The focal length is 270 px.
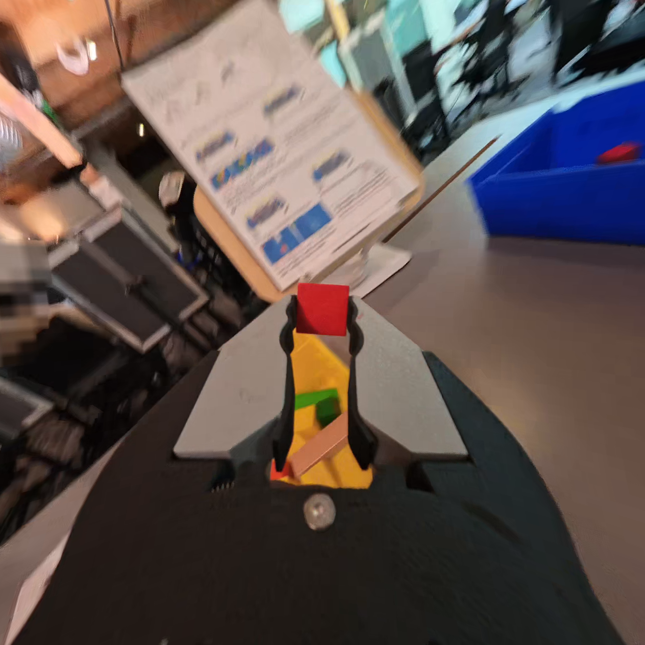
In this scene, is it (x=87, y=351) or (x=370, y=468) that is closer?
(x=370, y=468)

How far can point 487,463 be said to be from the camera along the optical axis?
61 millimetres

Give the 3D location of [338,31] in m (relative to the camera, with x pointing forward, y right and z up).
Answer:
(4.751, 0.286, 5.117)

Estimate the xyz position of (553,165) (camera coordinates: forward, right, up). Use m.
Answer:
(0.478, 0.409, 0.278)

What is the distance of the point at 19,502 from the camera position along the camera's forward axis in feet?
6.669

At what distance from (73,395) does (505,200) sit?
243.2 cm

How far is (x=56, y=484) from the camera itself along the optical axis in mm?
2321

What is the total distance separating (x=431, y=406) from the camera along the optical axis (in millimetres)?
75

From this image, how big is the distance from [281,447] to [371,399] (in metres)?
0.028

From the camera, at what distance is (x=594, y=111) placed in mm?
402

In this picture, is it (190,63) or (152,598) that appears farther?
(190,63)

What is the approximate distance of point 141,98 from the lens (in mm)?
442

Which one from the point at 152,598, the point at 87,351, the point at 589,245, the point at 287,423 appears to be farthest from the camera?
the point at 87,351

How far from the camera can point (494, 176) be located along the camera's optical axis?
1.414ft

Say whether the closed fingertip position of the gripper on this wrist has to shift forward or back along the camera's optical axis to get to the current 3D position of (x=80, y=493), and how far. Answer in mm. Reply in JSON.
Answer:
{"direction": "forward", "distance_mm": 405}

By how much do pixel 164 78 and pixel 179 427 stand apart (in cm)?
61.5

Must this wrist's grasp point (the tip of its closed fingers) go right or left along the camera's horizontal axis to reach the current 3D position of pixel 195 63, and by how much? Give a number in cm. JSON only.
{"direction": "left", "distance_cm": 21.3}

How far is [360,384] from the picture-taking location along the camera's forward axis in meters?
0.082

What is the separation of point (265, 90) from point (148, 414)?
1.806ft

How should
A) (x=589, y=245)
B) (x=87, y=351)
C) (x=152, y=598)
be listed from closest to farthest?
1. (x=152, y=598)
2. (x=589, y=245)
3. (x=87, y=351)

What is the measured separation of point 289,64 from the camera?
0.447 m

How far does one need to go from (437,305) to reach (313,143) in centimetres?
32.7

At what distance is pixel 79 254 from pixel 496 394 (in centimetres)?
86.3

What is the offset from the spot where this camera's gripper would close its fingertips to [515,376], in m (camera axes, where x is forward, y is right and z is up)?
(0.126, 0.199, -0.070)

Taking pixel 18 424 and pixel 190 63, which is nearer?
pixel 190 63

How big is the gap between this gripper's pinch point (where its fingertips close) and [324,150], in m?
0.392

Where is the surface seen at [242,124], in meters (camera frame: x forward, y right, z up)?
(0.436, -0.128, 0.318)
